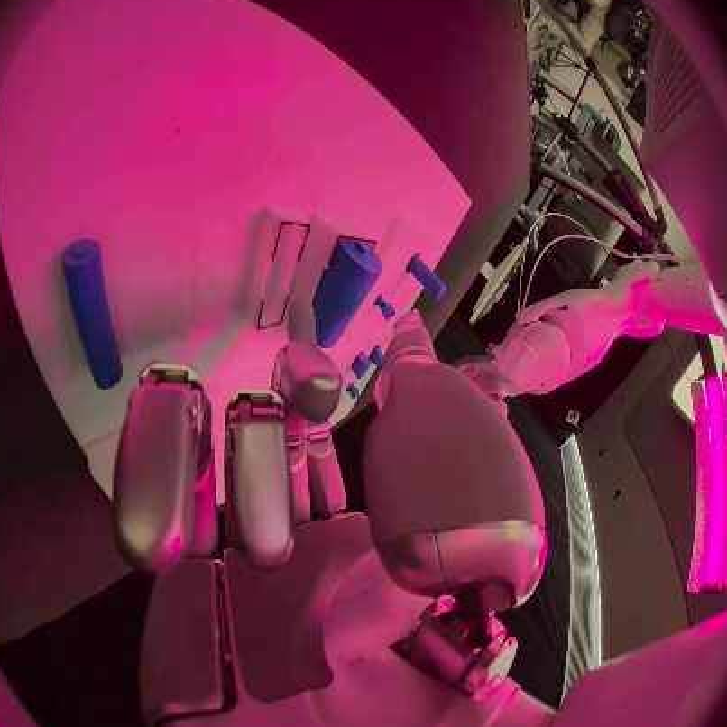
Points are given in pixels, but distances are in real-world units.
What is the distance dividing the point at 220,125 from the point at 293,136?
3.3 cm

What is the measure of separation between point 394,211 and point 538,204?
1369 mm

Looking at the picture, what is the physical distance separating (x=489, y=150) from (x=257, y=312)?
0.983ft

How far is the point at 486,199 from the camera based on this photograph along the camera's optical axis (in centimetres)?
32.2

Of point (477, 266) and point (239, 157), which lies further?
point (477, 266)

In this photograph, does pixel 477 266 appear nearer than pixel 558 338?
No

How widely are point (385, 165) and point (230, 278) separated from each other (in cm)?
11.1

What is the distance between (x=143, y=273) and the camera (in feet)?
0.23

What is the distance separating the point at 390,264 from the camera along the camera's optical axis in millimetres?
211

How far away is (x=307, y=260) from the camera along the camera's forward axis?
4.98 inches

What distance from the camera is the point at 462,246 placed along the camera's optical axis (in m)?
0.38

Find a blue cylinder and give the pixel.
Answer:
(92, 314)

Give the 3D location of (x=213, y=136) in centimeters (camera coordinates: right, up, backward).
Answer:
(-5.3, 6.8, -6.4)

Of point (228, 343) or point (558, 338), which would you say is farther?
point (558, 338)

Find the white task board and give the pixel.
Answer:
(156,145)

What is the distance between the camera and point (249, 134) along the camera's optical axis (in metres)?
0.07

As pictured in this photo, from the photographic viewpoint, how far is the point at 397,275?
0.24m

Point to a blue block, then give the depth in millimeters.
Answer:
[347,285], 139 millimeters

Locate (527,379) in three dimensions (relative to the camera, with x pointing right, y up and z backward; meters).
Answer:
(0.237, -0.016, -0.305)

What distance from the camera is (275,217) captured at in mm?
100
